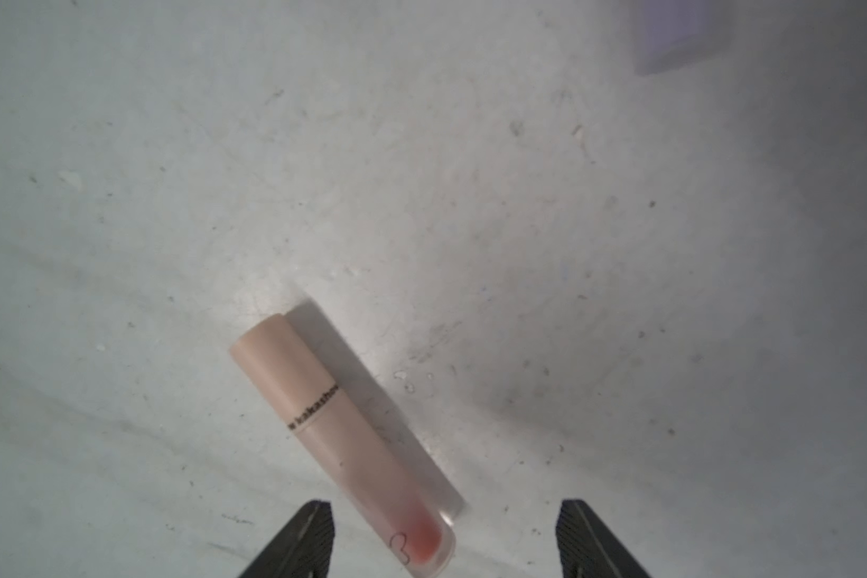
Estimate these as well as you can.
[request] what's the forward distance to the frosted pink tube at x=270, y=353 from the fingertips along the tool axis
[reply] 29 mm.
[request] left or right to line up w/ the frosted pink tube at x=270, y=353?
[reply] Left.
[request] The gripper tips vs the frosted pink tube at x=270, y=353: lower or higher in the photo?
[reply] Lower.
